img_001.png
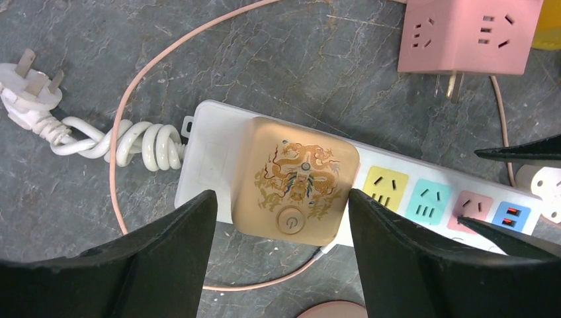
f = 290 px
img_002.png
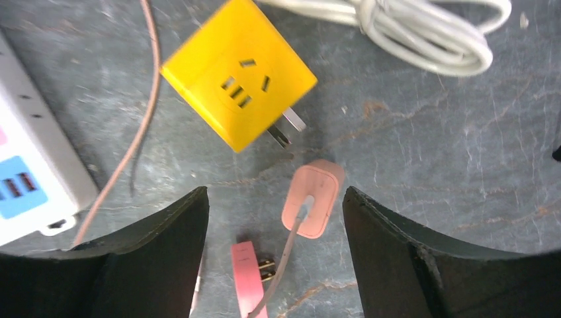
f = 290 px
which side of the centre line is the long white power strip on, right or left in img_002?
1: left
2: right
1
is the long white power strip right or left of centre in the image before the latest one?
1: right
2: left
1
